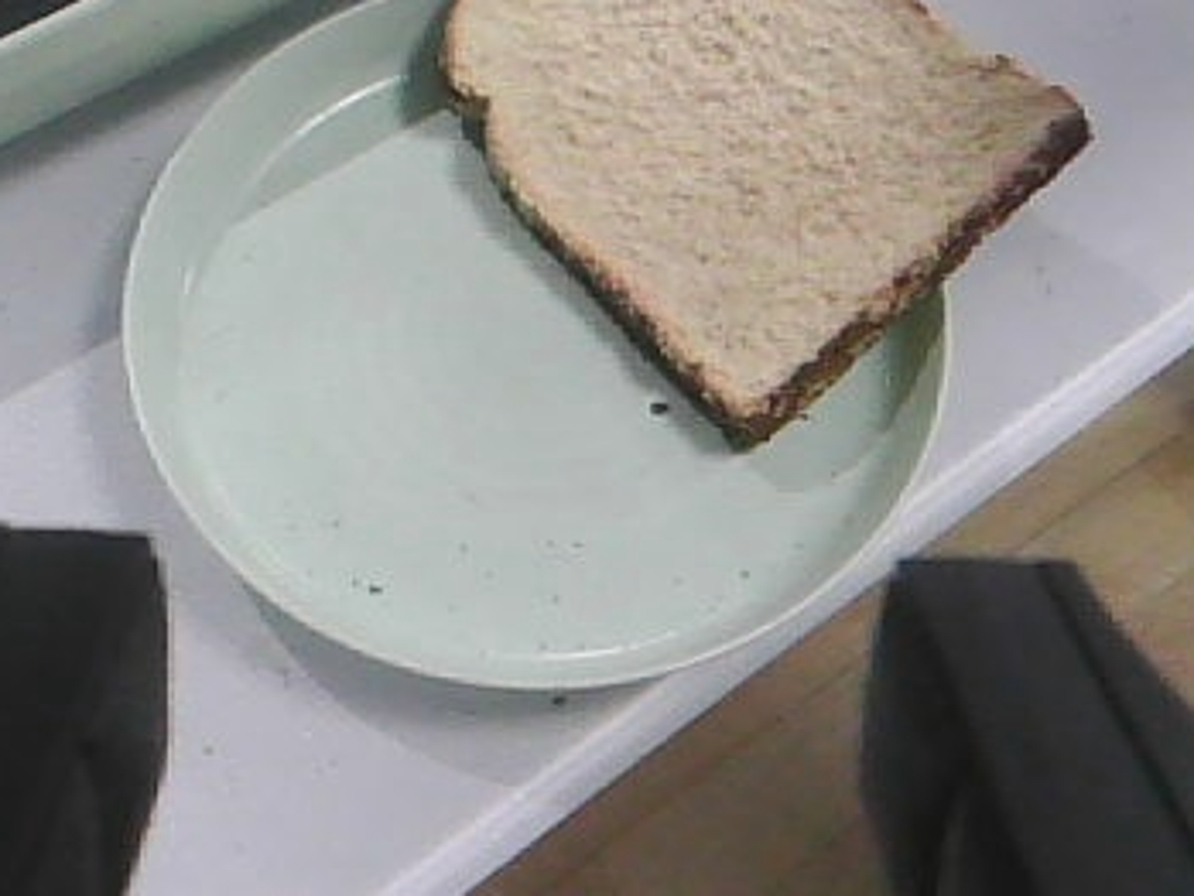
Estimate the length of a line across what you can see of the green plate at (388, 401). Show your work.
True size ≈ 17.6 cm
Edges: (166, 175), (826, 590)
Size in the image = √((826 − 166)² + (590 − 175)²) = 780 px
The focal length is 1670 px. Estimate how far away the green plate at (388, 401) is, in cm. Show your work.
Depth = focal length × true size / size in the image = 1670 × 17.6 / 780 = 37.7 cm
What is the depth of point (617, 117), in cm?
40.3
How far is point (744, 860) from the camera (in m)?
1.086
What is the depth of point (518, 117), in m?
0.404
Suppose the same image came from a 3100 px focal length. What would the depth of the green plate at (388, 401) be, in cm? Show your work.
Depth = focal length × true size / size in the image = 3100 × 17.6 / 780 = 69.9 cm
